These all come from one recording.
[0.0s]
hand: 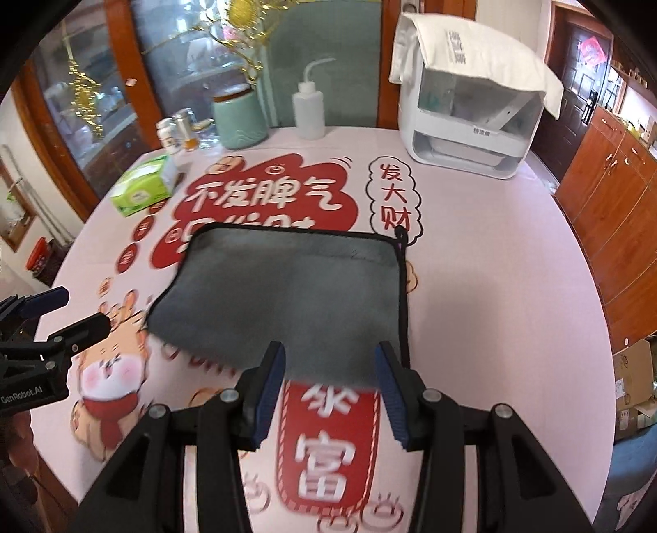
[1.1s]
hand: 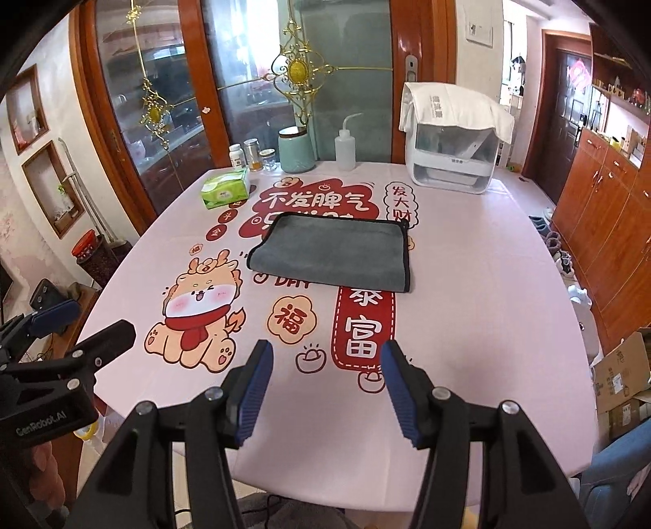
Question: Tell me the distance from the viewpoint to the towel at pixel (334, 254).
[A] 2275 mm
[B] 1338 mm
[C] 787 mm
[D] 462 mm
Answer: [D] 462 mm

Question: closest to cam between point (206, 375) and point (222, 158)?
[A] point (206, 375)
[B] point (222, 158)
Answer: [A] point (206, 375)

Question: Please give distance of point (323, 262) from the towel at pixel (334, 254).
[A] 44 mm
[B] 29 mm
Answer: [B] 29 mm

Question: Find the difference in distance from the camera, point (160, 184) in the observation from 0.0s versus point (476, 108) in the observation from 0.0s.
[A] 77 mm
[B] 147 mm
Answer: [A] 77 mm

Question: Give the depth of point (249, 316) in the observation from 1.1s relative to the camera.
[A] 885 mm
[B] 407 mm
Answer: [B] 407 mm

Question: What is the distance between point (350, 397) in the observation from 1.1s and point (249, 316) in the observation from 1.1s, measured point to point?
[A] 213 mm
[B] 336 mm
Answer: [A] 213 mm

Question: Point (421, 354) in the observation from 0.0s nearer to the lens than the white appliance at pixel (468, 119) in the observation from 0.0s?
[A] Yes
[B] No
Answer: [A] Yes

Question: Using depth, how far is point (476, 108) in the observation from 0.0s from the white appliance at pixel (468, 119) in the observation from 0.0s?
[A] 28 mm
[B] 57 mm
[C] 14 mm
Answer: [A] 28 mm

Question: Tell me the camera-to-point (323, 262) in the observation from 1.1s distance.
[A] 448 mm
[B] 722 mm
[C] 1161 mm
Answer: [A] 448 mm

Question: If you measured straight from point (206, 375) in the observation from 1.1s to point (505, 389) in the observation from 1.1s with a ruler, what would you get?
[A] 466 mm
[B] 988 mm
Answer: [A] 466 mm

